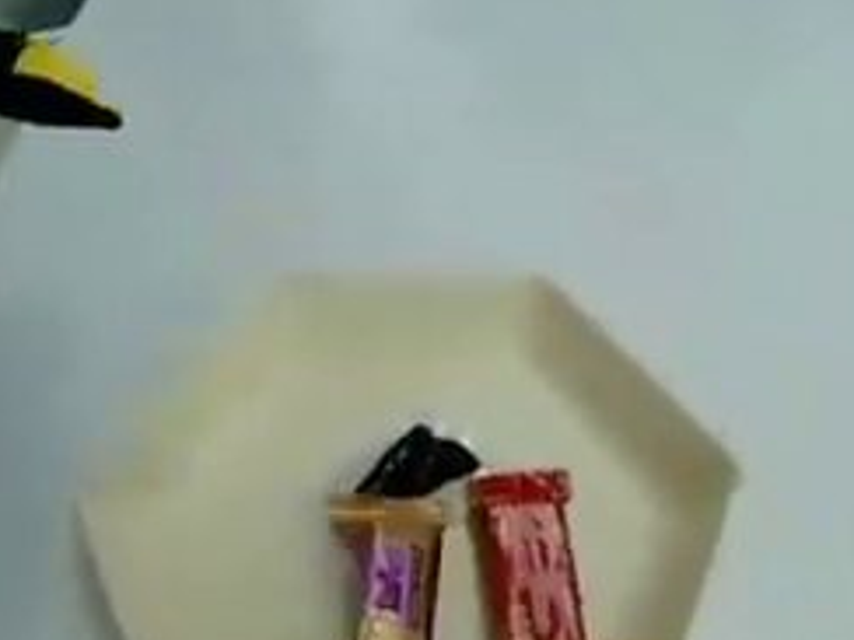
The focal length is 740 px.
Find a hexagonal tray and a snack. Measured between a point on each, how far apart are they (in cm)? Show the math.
Hexagonal tray: pixel (222, 568), depth ≈ 22.9 cm
Snack: pixel (533, 589), depth ≈ 21.9 cm
Difference in the image plane ≈ 10.3 cm
Depth difference = 22.9 - 21.9 = 1.0 cm
Total distance = √(difference in the image plane² + depth difference²) = √(10.3² + 1.0²) = 10.3 cm
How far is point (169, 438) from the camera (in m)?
0.246
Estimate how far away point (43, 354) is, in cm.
29.3
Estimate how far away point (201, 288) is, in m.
0.329
